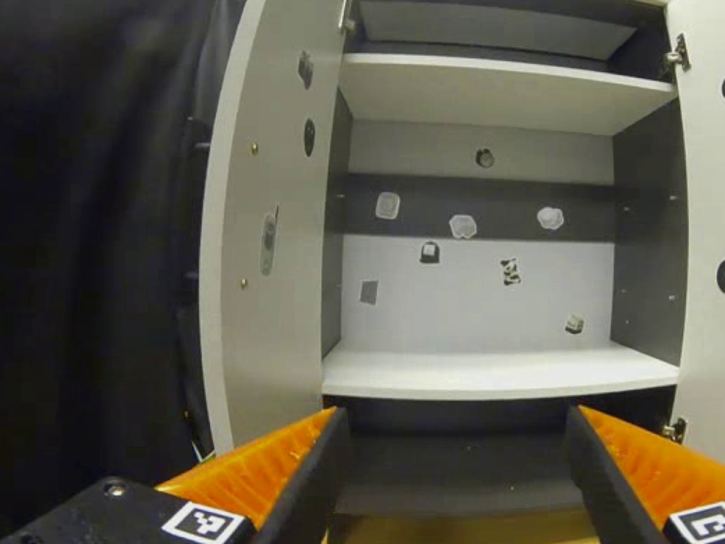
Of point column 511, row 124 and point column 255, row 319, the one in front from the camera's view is point column 255, row 319.
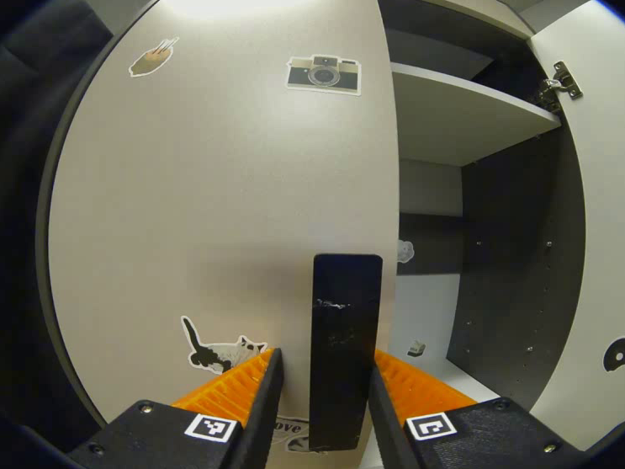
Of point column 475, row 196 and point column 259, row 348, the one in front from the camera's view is point column 259, row 348.
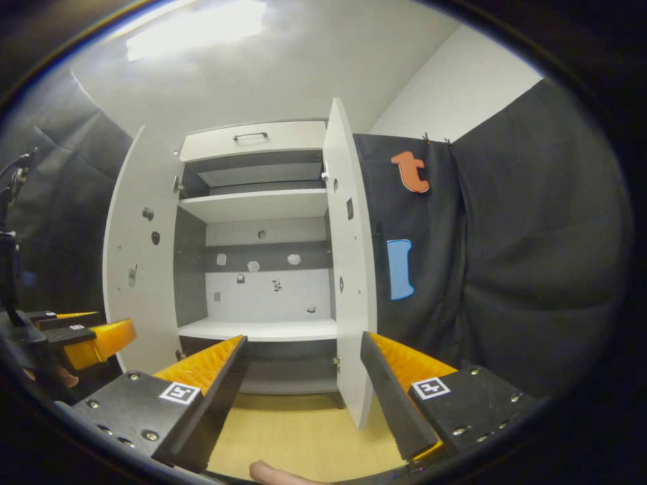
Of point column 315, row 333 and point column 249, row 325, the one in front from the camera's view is point column 315, row 333.
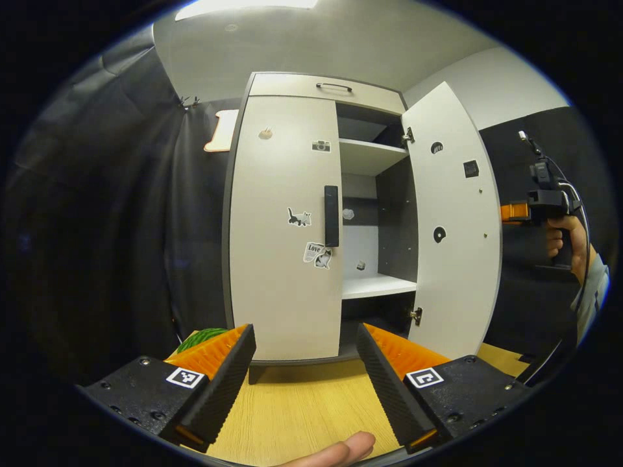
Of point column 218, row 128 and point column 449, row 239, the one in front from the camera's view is point column 449, row 239.
